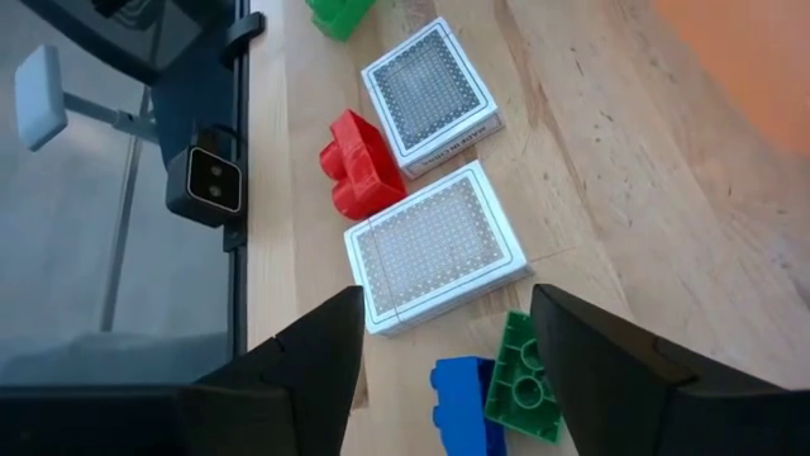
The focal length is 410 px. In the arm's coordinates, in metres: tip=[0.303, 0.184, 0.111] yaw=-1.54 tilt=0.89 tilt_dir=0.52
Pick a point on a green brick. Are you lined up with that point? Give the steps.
Green brick: at (522, 381)
Where the gripper would land if lowered straight down: (541, 342)
Gap right in the image ≈ -0.005 m
Gap up in the image ≈ -0.018 m
Image right, in the arm's axes = (cos(yaw), sin(yaw)) = (cos(-1.54), sin(-1.54)) = (0.031, -1.000)
Image up, in the arm's axes = (-sin(yaw), cos(yaw)) = (1.000, 0.031)
Move = gap right · image right + gap up · image up = -0.005 · (0.031, -1.000) + (-0.018) · (1.000, 0.031) = (-0.018, 0.004) m
Goal = tip + move = (0.303, 0.184) + (-0.018, 0.004) = (0.285, 0.188) m
Length of the move = √((-0.018)² + 0.004²) = 0.018 m
Lined up (within 0.02 m)? 0.018 < 0.02, so yes
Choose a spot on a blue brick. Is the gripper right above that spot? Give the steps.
Blue brick: at (462, 402)
Where the gripper would land if lowered straight down: (541, 342)
Gap right in the image ≈ -0.028 m
Gap up in the image ≈ -0.026 m
Image right, in the arm's axes = (cos(yaw), sin(yaw)) = (cos(-1.54), sin(-1.54)) = (0.031, -1.000)
Image up, in the arm's axes = (-sin(yaw), cos(yaw)) = (1.000, 0.031)
Move = gap right · image right + gap up · image up = -0.028 · (0.031, -1.000) + (-0.026) · (1.000, 0.031) = (-0.027, 0.027) m
Goal = tip + move = (0.303, 0.184) + (-0.027, 0.027) = (0.276, 0.211) m
Length of the move = √((-0.027)² + 0.027²) = 0.038 m
Lined up (within 0.02 m)? 0.038 ≥ 0.02, so no
